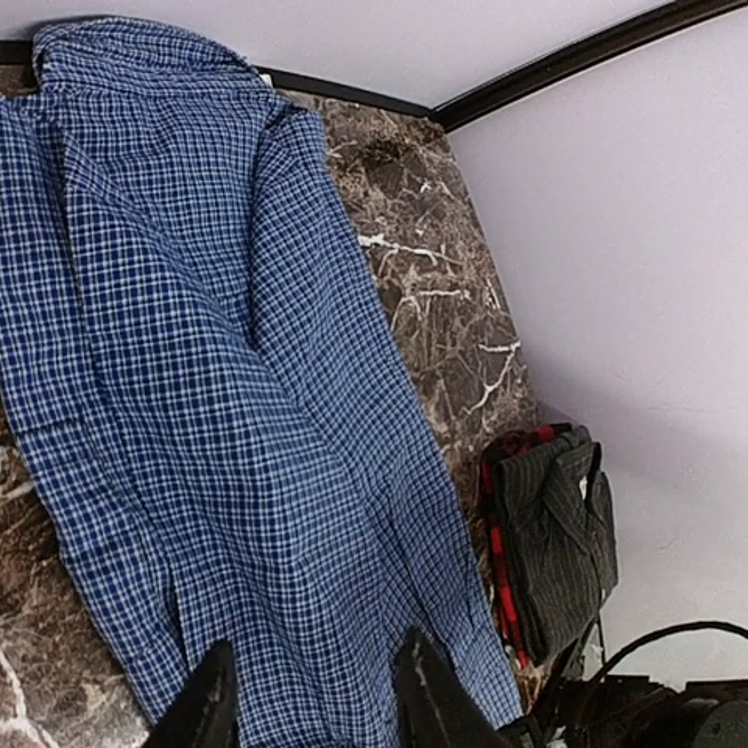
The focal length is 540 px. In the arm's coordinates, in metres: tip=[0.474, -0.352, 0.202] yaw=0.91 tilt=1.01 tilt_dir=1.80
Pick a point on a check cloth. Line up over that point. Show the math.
Check cloth: pixel (218, 424)
Where the gripper would land: (44, 579)
Gap right in the picture ≈ 0.070 m
Gap up in the picture ≈ 0.078 m
Picture right, in the arm's axes = (cos(yaw), sin(yaw)) = (cos(0.91), sin(0.91)) = (0.614, 0.790)
Picture up, in the arm's axes = (-sin(yaw), cos(yaw)) = (-0.790, 0.614)
Move = gap right · picture right + gap up · picture up = 0.070 · (0.614, 0.790) + 0.078 · (-0.790, 0.614) = (-0.019, 0.103) m
New position = tip + move = (0.474, -0.352) + (-0.019, 0.103) = (0.455, -0.249) m
Length of the move = √((-0.019)² + 0.103²) = 0.105 m
Lined up before moving (within 0.02 m)? 0.105 ≥ 0.02, so no
